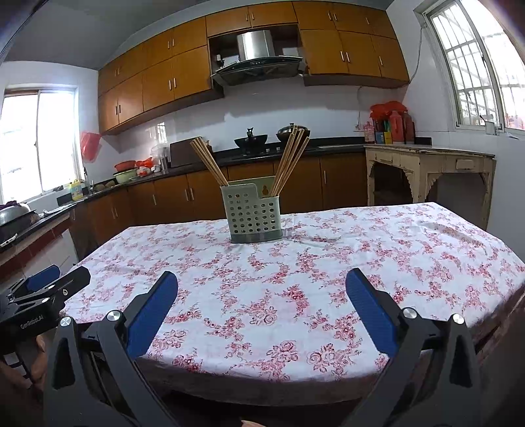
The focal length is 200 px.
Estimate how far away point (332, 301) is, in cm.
26.6
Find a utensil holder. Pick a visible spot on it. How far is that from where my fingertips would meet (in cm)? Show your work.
Where the fingertips would meet: pixel (264, 269), depth ≈ 12.9 cm
Utensil holder: pixel (252, 214), depth ≈ 46.4 cm
Ahead = object depth − fingertip depth = 46.4 − 12.9 = 33.5 cm
Right of the fingertips ≈ -2.4 cm
Down from the fingertips ≈ -3.5 cm
Distance = √(ahead² + right² + down²) = √(33.5² + (-2.4)² + (-3.5)²) = 33.8 cm
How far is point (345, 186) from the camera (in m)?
1.59
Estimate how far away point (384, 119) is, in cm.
169.1
